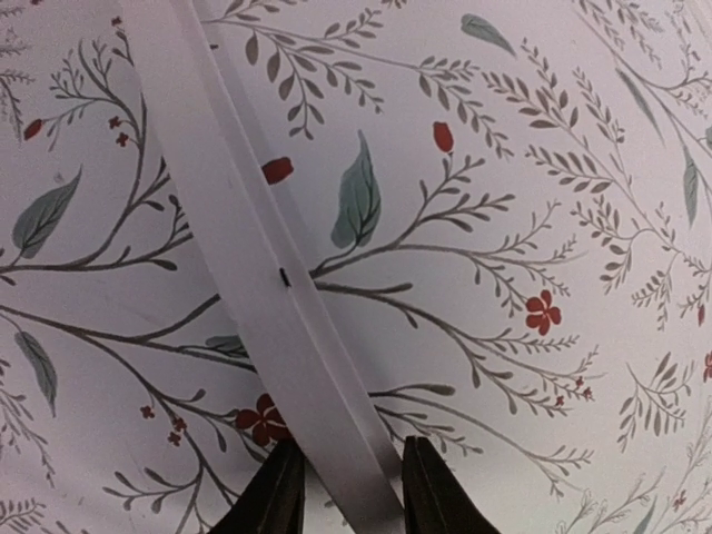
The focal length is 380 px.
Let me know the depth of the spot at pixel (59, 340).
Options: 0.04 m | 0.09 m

0.09 m

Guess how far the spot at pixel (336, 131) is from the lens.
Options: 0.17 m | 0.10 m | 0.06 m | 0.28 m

0.10 m

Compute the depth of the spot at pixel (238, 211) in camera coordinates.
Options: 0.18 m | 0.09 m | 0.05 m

0.09 m

